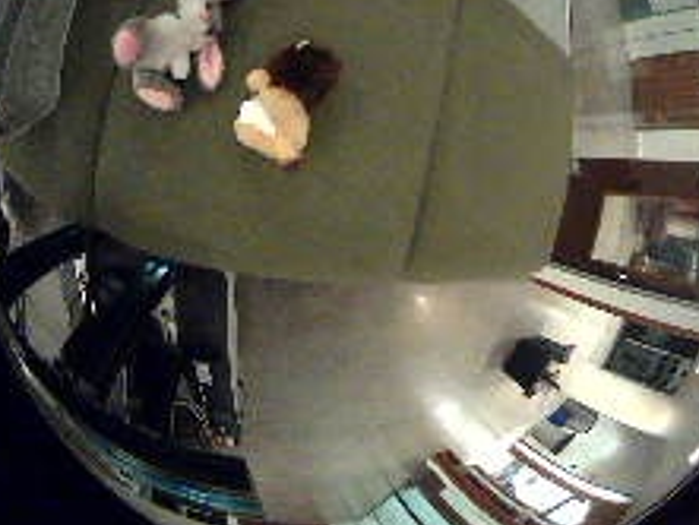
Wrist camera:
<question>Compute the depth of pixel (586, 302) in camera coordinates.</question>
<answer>0.975 meters</answer>
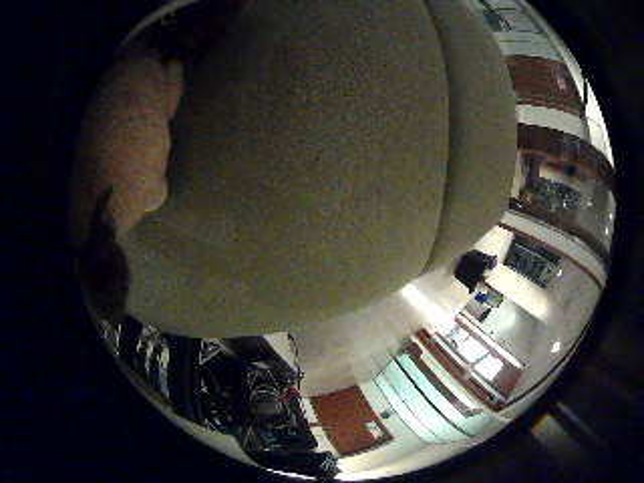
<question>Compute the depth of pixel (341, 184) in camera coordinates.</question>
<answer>0.103 meters</answer>
